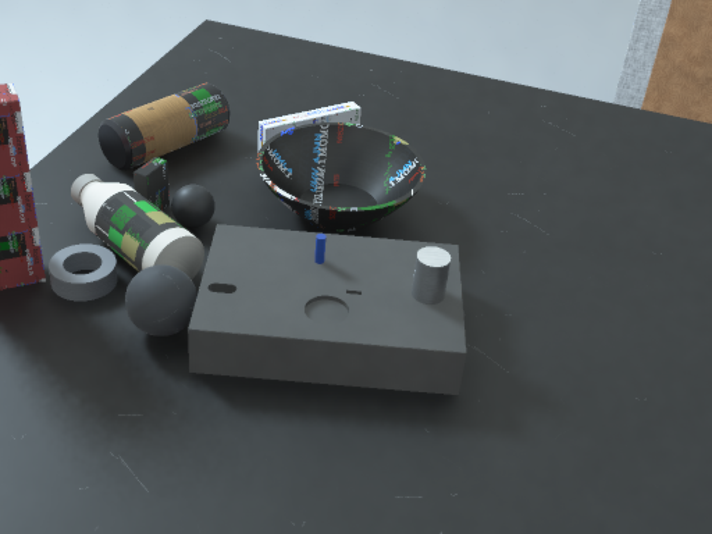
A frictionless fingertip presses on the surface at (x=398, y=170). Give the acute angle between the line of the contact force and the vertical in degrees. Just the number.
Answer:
52
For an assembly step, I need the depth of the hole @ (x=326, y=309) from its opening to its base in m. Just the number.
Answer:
0.004
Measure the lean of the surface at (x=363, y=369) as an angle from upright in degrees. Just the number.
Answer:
0
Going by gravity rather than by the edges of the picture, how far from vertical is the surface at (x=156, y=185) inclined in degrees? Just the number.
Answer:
0
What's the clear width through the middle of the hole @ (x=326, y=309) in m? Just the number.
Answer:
0.035
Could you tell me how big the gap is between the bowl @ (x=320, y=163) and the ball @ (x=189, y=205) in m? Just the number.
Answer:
0.049
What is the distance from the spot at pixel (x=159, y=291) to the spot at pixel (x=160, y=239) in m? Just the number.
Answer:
0.069
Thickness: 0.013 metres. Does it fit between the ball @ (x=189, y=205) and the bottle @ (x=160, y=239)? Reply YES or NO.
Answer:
YES
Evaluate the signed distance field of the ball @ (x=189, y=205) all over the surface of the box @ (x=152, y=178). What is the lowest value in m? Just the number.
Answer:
0.016
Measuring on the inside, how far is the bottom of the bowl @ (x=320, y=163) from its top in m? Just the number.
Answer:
0.047
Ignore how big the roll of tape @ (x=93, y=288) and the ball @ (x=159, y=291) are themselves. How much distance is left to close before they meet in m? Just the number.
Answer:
0.038
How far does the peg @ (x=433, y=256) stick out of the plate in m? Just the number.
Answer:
0.038
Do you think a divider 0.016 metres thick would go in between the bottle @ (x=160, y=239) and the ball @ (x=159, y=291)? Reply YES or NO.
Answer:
NO
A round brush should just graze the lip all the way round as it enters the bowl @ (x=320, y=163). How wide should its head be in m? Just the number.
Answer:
0.151
